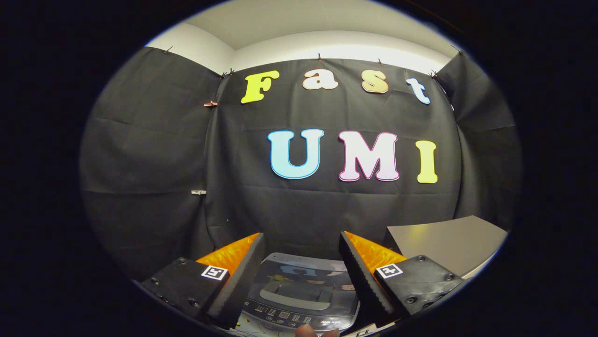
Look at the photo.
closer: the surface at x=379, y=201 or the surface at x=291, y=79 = surface at x=379, y=201
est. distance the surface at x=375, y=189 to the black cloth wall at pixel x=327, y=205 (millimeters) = 217
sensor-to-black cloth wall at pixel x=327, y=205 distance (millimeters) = 605
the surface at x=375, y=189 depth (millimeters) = 583
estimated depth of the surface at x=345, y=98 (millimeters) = 628
